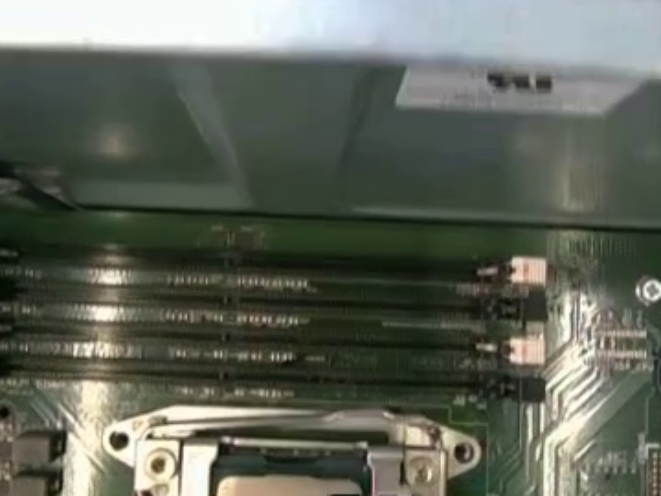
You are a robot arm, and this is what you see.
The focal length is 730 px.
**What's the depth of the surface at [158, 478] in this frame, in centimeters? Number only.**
19.0

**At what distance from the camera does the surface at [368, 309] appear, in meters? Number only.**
0.201

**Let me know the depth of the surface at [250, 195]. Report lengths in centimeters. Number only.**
17.9

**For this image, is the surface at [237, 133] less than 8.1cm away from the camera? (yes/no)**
no

